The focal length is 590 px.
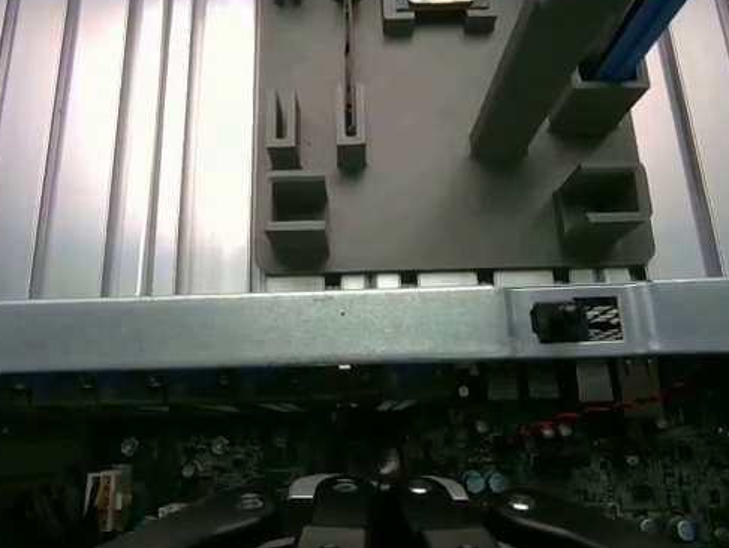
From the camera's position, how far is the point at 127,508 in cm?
25.8

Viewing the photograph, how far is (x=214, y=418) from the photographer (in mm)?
274

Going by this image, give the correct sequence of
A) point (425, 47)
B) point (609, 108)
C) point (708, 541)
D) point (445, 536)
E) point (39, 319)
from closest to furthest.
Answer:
point (445, 536)
point (39, 319)
point (708, 541)
point (609, 108)
point (425, 47)

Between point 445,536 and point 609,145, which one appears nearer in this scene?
point 445,536

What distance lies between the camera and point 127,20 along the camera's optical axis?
0.363 metres

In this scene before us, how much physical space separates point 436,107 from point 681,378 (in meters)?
0.187

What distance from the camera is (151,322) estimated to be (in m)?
0.133

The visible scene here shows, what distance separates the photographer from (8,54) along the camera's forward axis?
357 millimetres

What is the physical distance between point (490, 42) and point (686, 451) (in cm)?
24.1

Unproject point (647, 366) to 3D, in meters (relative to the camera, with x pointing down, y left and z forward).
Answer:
(0.038, -0.118, 0.252)

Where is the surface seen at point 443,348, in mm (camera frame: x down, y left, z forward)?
(16, -17, 132)

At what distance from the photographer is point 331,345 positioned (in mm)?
132

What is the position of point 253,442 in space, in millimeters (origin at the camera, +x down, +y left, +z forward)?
(77, 51, 272)

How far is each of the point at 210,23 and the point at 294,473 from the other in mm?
274

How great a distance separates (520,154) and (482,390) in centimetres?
13.5

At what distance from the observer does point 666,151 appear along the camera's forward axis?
335mm

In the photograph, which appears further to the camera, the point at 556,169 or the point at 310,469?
the point at 556,169

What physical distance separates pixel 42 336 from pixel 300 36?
0.889ft

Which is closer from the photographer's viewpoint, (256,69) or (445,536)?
(445,536)

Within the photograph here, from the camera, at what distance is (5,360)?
131 millimetres

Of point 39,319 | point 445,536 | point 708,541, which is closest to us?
point 445,536

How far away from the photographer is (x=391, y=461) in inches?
10.64

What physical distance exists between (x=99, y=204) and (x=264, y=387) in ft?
0.702
